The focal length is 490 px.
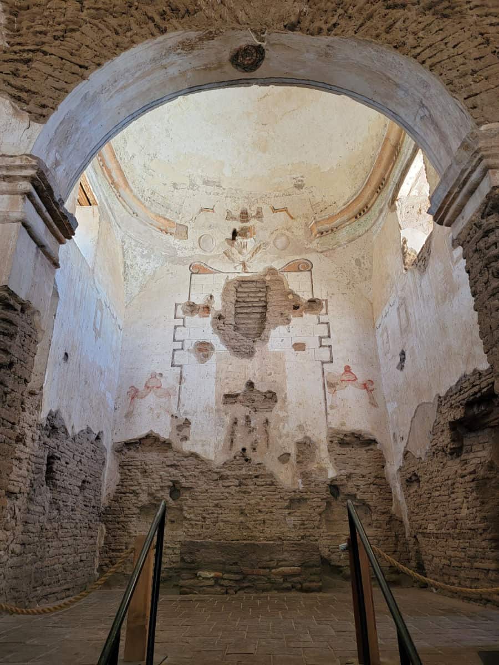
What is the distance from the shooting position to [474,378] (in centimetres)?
553

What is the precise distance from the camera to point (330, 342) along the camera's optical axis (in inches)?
361

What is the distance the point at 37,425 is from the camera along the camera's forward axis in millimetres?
5820

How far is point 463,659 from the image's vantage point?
312cm

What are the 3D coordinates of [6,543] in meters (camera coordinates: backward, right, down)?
(-5.05, -2.51, 2.19)

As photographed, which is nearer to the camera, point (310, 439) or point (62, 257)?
point (62, 257)

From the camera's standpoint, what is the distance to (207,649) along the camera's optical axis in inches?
140

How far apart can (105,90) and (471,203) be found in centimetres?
308

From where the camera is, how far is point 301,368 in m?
8.96

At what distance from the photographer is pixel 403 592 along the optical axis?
6.84 meters

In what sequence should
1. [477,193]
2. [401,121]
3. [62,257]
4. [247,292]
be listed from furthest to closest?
[247,292] → [62,257] → [401,121] → [477,193]

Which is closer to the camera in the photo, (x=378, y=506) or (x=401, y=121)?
(x=401, y=121)

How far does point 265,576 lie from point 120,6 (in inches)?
286

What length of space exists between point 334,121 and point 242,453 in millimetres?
6575

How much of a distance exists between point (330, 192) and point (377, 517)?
623 centimetres

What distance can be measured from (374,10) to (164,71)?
1.86 metres

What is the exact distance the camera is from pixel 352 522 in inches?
128

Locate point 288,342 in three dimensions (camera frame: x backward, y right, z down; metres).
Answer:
(-9.20, 0.74, 0.18)

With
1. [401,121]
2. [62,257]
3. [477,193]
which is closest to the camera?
[477,193]

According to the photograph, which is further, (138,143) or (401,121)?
(138,143)

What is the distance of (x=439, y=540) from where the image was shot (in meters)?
6.45

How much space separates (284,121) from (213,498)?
7.39 meters

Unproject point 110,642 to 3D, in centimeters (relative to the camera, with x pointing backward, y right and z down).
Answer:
(-185, -53, 117)
